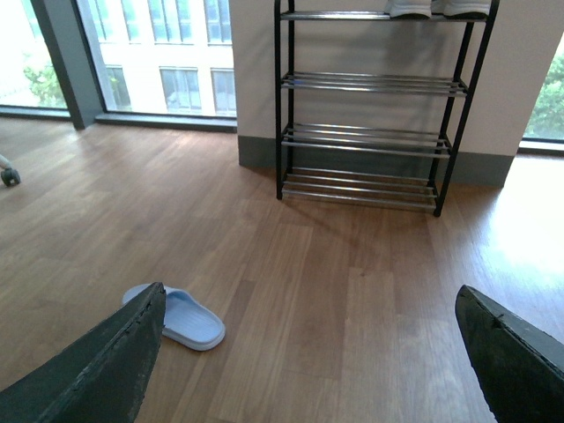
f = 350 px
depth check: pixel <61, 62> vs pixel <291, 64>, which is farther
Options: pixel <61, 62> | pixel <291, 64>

pixel <61, 62>

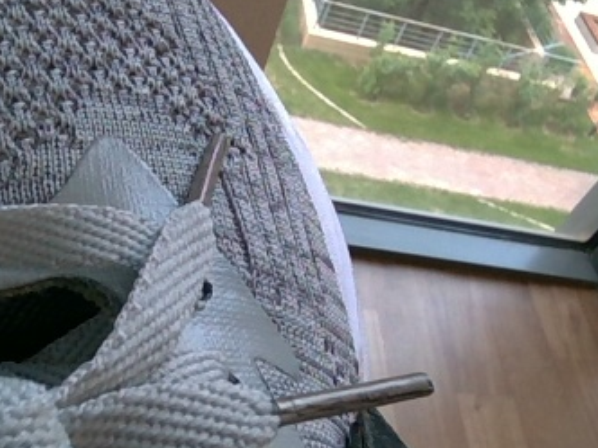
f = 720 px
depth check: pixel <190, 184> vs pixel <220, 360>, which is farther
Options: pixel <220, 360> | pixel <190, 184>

pixel <190, 184>

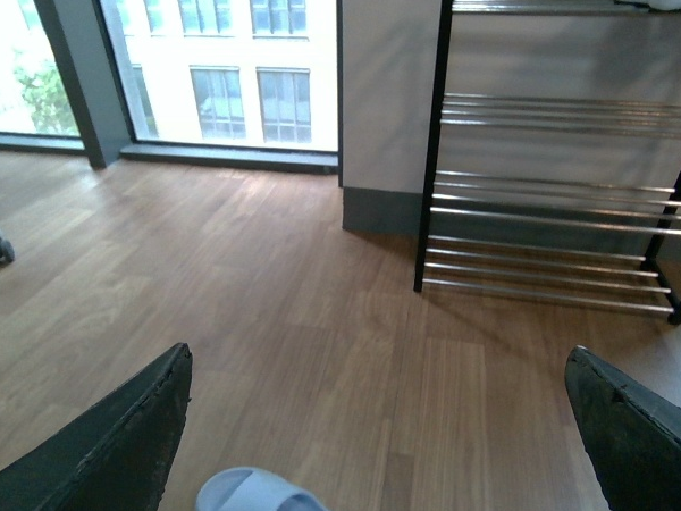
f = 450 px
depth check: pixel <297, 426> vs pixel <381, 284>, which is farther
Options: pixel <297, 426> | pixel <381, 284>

pixel <381, 284>

